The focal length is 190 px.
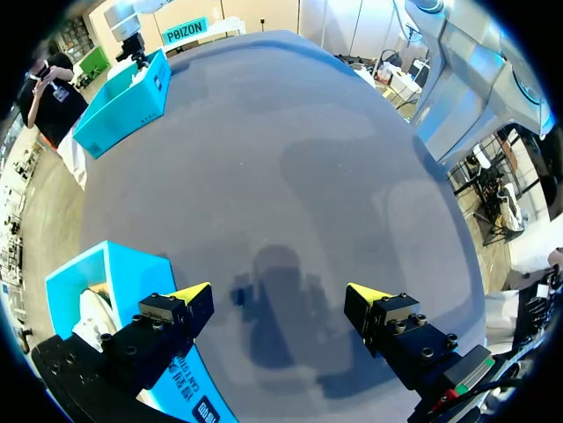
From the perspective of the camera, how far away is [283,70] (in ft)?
1.490

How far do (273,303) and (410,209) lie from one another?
306 millimetres

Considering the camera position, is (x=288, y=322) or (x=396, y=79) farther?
(x=396, y=79)

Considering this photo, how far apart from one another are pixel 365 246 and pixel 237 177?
24.9 cm

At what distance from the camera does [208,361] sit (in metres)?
0.216

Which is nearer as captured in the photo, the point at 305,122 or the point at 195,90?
the point at 305,122

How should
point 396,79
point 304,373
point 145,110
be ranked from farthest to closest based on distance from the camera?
point 396,79, point 145,110, point 304,373

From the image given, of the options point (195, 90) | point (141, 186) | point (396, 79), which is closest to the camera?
point (141, 186)

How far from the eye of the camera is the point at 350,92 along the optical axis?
16.47 inches

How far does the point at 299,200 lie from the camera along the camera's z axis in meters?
0.307

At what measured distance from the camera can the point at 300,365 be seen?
0.218 metres

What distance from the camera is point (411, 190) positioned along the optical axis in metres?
0.314

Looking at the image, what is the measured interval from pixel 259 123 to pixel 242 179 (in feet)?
0.472

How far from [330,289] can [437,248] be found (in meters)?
0.250

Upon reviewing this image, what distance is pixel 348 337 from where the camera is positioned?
0.232 meters

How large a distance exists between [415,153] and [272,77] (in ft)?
1.472

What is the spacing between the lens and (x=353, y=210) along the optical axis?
0.301m

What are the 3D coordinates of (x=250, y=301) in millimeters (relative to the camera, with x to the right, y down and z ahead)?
(-44, 127, 254)

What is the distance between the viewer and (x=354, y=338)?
231 mm

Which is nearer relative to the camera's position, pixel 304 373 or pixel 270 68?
pixel 304 373

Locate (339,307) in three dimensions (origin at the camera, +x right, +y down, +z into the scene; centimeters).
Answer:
(9.0, 13.9, 25.0)

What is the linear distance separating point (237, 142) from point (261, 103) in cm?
13.8

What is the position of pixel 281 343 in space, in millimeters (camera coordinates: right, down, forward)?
(2, 190, 232)
